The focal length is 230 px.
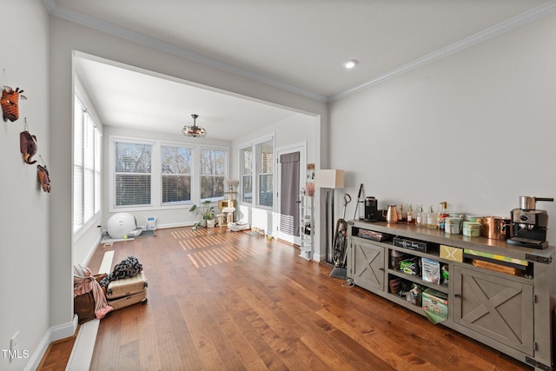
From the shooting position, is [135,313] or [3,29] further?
[135,313]

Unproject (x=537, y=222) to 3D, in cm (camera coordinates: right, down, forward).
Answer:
(203, 29, 176)

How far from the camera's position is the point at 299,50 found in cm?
253

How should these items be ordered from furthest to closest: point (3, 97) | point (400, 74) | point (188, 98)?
1. point (188, 98)
2. point (400, 74)
3. point (3, 97)

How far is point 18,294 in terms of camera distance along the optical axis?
141 centimetres

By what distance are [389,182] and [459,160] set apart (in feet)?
2.67

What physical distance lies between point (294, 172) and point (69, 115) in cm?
370

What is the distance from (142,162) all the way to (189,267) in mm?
4107

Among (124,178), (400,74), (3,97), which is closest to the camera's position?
(3,97)

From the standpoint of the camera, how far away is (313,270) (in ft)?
11.4

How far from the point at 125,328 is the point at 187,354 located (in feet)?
2.55

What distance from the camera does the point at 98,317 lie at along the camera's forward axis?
2234 millimetres

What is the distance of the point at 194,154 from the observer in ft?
23.0

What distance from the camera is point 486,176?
2.25 meters

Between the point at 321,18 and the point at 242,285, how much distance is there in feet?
10.2

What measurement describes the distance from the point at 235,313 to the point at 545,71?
3.60 m

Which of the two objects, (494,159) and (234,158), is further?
(234,158)

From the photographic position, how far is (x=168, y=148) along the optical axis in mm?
6656

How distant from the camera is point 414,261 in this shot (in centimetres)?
244

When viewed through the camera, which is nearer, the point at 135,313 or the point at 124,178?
the point at 135,313

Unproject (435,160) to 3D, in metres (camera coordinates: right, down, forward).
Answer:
(1.84, -0.29, 2.63)

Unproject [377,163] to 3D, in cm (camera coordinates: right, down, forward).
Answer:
(143, -31, 323)

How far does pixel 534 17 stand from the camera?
1.97 metres
